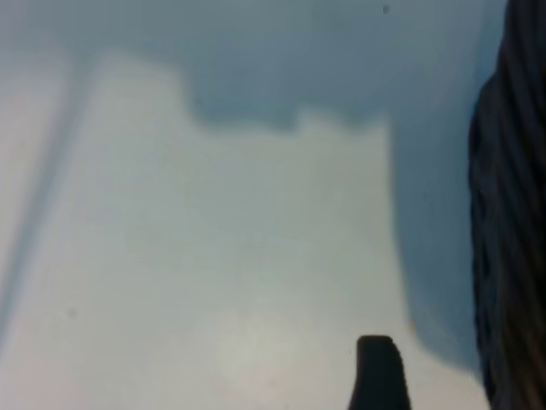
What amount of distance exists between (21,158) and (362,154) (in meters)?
0.12

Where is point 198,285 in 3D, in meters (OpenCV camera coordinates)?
(-0.028, 0.030, 0.199)

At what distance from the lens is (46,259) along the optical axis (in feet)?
0.64

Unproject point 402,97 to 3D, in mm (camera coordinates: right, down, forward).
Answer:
(46, -38, 185)

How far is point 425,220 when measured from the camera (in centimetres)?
19.6

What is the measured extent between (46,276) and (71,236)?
0.060 ft

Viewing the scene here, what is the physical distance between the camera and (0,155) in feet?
0.60

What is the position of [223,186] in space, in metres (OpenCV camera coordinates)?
(-0.018, -0.007, 0.188)

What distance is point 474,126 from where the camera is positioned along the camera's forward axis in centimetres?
18.7

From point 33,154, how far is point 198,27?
0.238ft

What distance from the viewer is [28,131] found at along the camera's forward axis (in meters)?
0.18

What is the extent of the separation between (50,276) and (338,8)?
0.462 ft

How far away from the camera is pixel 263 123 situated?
0.18 m

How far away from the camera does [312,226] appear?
19.3cm

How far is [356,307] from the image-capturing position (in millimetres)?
203

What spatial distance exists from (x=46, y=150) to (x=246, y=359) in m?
0.11

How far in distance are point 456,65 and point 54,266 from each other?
0.16 metres

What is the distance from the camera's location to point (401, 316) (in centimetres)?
20.4
